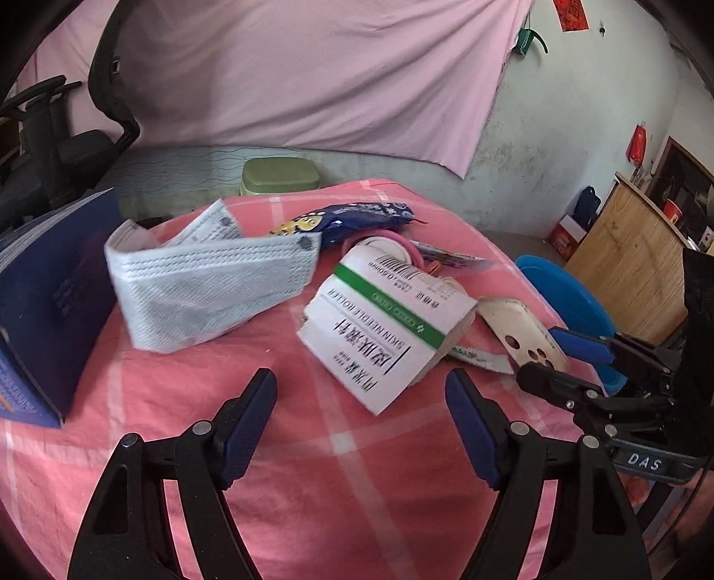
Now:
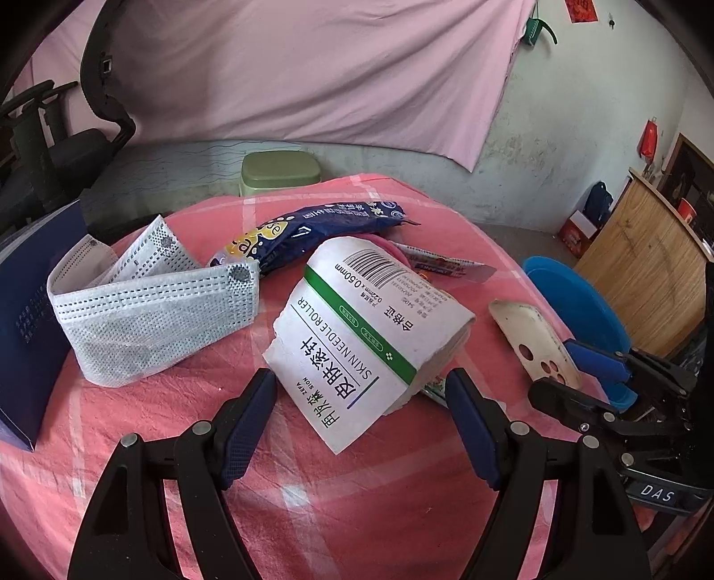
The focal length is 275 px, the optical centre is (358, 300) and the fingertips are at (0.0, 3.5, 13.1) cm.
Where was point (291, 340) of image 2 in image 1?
[324, 322]
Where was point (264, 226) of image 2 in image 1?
[299, 219]
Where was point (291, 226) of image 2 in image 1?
[325, 220]
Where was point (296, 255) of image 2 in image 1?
[328, 244]
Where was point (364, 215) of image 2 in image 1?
[381, 213]
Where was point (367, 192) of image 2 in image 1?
[377, 194]
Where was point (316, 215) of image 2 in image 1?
[344, 212]
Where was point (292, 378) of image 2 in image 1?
[328, 352]
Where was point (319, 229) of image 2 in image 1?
[346, 224]
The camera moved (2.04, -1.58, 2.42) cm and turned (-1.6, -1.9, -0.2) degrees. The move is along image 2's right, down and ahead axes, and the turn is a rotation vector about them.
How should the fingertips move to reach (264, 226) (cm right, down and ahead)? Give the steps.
In image 1: (299, 219)
Lens distortion: too large to triangulate
Depth by eye ≈ 14.7 cm
Right of the camera ≈ -5.4 cm
Down from the camera ≈ -4.3 cm
From the fingertips = (right, down, depth) - fingertips = (-5.4, -4.3, 14.7) - (0.0, 3.5, 13.1) = (-5.4, -7.8, 1.6) cm
Would the fingertips close on that exact spot? no
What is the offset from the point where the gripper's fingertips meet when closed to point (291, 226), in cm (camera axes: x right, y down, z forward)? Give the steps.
In image 1: (325, 220)
Lens distortion: small
With the camera's turn undone = (325, 220) rotated by (1.6, 1.9, 0.2) degrees = (334, 212)
Parallax in x = 334 - 291 = 43 px
Pixels from centre = 334 - 358 = -24 px
Depth = (focal length * move right - pixels from centre * move ahead) / parallax = (275 * 2.04 - (-24) * 2.42) / 43 = (561 - (-58.08)) / 43 = 619.08 / 43 = 14.4 cm
Right of the camera ≈ -3.7 cm
Down from the camera ≈ -4.1 cm
From the fingertips = (right, down, depth) - fingertips = (-3.7, -4.1, 14.4) - (0.0, 3.5, 13.1) = (-3.7, -7.6, 1.3) cm
Would the fingertips close on that exact spot? no
